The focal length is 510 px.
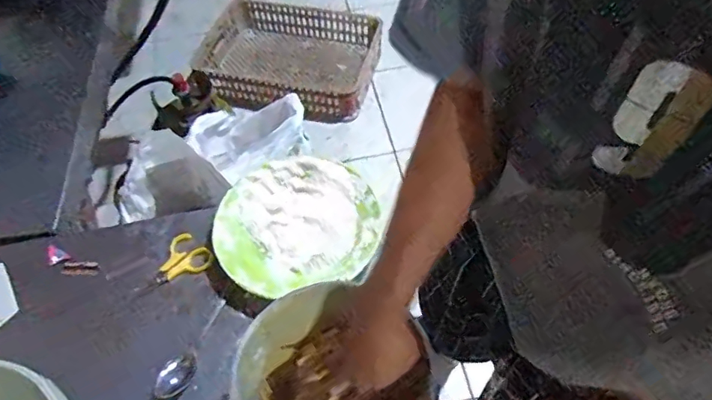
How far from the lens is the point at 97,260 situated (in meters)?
0.705

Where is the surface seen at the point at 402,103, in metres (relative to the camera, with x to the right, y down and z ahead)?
(0.174, -0.358, 1.913)

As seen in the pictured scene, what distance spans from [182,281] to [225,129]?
2.389 ft

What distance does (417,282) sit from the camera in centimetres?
46.6

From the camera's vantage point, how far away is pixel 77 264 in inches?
27.77

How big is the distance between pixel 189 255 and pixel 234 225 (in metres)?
0.078

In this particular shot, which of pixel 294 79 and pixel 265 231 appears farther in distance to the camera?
pixel 294 79

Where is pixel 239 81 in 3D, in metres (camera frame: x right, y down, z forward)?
(-0.401, -0.409, 1.771)

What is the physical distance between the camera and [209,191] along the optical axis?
3.159 feet

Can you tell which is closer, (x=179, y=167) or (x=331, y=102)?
(x=179, y=167)

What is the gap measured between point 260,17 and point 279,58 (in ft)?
0.620

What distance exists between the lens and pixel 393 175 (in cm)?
167.9

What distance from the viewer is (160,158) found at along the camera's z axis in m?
0.920

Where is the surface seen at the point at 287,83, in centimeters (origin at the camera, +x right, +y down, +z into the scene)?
(-24.5, -41.7, 184.0)

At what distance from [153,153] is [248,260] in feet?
1.201

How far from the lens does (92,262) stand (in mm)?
709

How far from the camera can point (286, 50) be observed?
192.7 centimetres

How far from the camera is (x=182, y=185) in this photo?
36.66 inches

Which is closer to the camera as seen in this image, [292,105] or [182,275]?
[182,275]

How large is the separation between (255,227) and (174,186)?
29.7 centimetres

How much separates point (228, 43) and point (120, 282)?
4.746 feet

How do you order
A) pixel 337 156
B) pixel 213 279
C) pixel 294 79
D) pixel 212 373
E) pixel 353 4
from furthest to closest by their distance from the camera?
1. pixel 353 4
2. pixel 294 79
3. pixel 337 156
4. pixel 213 279
5. pixel 212 373

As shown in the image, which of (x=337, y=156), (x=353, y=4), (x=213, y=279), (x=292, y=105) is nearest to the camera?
(x=213, y=279)
